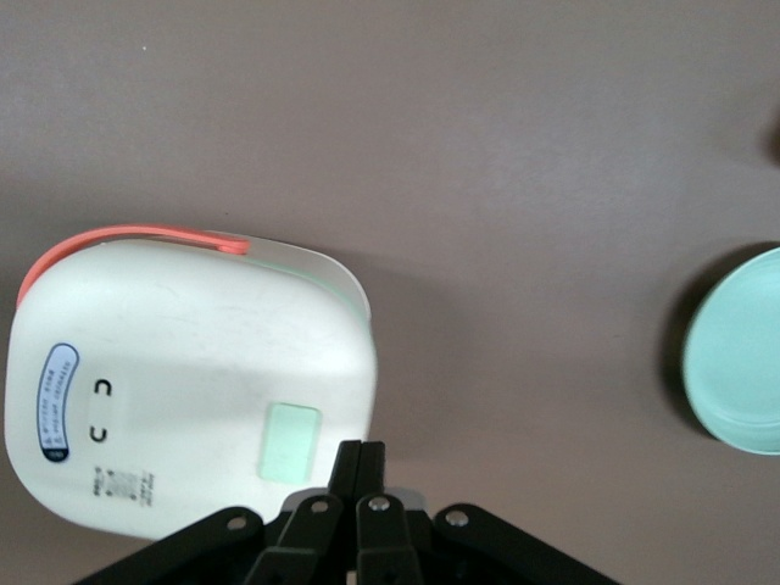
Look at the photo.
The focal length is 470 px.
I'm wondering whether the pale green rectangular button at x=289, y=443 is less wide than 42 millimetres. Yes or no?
Yes.

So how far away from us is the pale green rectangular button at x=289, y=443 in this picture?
236 millimetres.

